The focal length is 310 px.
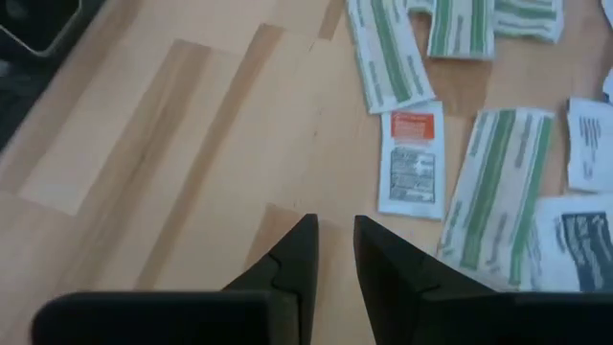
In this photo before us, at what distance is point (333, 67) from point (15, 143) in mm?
179

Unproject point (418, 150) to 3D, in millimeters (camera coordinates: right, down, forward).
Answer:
(56, -11, 156)

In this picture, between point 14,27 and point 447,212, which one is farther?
point 14,27

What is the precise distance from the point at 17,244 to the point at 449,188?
0.212m

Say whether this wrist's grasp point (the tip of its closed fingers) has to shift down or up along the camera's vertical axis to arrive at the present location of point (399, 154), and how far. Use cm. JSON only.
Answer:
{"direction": "up", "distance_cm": 2.8}

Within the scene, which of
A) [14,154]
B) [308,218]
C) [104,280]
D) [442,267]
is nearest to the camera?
[442,267]

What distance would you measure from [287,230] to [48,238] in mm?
118

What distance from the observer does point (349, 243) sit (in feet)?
0.473

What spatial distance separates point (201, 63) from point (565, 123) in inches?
7.77

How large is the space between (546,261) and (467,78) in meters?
0.098

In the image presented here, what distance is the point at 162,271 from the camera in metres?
0.144

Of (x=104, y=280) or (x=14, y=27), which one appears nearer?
(x=104, y=280)

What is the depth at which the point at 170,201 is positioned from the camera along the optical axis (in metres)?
0.154

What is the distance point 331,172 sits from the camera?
155 millimetres

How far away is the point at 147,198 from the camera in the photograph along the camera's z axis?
155mm

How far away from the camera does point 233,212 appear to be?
0.496 ft

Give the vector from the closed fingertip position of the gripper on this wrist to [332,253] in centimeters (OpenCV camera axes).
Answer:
(0.1, 1.9, 3.4)

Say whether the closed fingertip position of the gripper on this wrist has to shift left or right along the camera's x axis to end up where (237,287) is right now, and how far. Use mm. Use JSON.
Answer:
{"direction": "left", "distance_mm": 24}

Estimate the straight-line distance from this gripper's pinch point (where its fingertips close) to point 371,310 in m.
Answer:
0.031

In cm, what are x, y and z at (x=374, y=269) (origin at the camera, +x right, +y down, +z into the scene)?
(1.8, 2.6, 8.3)

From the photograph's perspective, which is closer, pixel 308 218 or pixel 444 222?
pixel 308 218

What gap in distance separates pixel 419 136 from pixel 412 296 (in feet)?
0.370

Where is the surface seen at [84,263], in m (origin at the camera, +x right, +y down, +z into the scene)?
(-0.106, 0.043, 0.147)

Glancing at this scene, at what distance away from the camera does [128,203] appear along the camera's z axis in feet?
0.508

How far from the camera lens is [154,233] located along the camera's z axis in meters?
0.150

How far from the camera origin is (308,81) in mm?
172

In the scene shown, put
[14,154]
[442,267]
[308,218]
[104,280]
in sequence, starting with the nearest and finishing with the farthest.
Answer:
1. [442,267]
2. [308,218]
3. [104,280]
4. [14,154]
